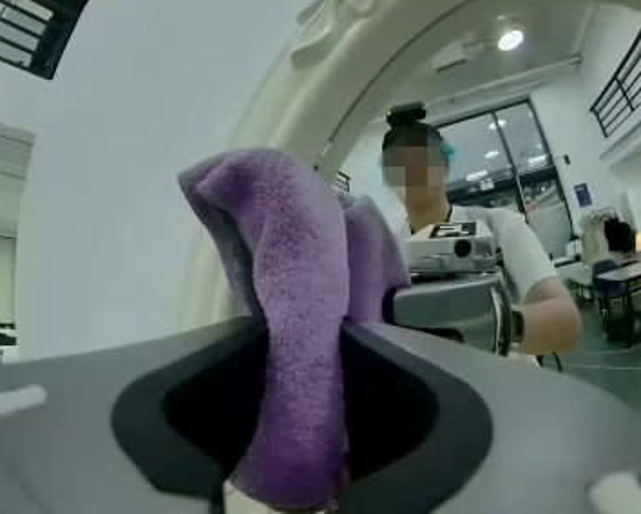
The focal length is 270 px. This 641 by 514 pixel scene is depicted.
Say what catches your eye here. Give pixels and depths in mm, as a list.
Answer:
- purple cloth (294,292): 105 mm

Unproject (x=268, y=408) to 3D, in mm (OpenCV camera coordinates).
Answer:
(-19, 60, 104)

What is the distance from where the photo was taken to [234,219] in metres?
0.12

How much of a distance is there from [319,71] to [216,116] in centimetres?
8.6

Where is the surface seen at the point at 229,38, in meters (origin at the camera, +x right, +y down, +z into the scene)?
(-0.073, -0.169, 0.164)

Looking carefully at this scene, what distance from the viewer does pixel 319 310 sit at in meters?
0.11

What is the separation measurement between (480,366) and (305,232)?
0.07 m

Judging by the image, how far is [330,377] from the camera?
0.344ft

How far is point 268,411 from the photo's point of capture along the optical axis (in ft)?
0.34

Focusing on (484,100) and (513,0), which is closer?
(513,0)

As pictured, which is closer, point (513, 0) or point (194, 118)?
point (513, 0)

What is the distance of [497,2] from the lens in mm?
98

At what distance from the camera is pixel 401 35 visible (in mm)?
114

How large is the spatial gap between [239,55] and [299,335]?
0.19 metres

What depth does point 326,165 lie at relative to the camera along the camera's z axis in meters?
0.15

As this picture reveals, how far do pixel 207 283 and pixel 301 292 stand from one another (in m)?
0.08

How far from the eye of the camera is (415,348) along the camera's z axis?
8.6 cm

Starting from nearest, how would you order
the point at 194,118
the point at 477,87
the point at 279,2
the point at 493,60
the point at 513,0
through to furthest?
the point at 513,0
the point at 279,2
the point at 194,118
the point at 493,60
the point at 477,87
